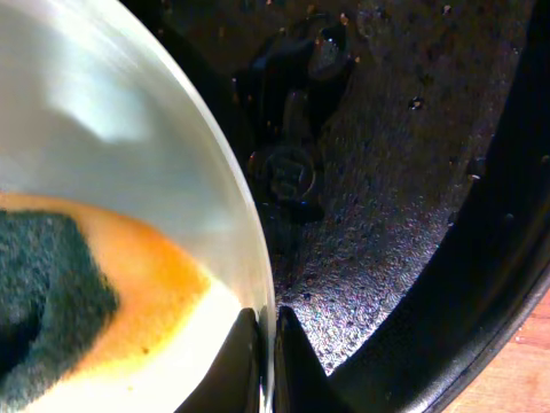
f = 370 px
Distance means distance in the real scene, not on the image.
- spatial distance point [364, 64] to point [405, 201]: 36 millimeters
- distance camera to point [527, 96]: 90 millimeters
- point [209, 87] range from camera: 89 millimeters
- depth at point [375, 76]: 90 millimeters
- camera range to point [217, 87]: 90 millimeters
